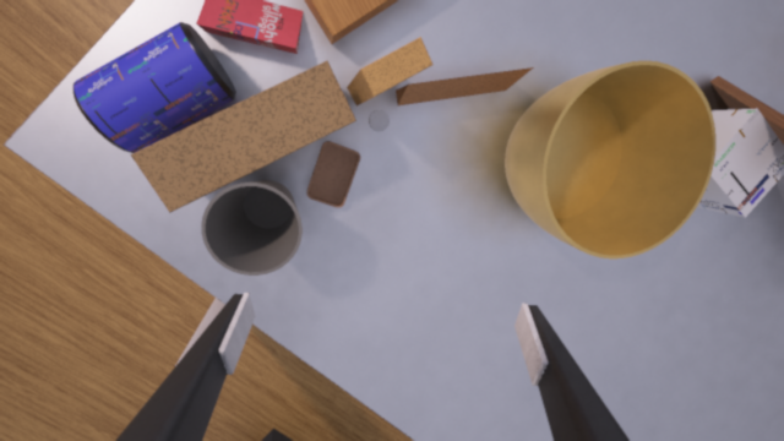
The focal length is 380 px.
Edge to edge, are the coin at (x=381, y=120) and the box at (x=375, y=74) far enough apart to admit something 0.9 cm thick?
yes

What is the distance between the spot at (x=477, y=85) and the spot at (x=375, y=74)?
approximately 16.2 cm

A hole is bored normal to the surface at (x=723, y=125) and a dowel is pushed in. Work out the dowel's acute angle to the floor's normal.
approximately 90 degrees

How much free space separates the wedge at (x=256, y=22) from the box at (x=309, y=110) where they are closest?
approximately 3.0 cm

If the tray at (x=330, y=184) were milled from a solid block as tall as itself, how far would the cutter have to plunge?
approximately 0.8 cm

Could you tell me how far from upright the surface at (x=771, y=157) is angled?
approximately 90 degrees

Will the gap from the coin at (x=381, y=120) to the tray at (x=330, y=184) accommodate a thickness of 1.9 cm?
yes

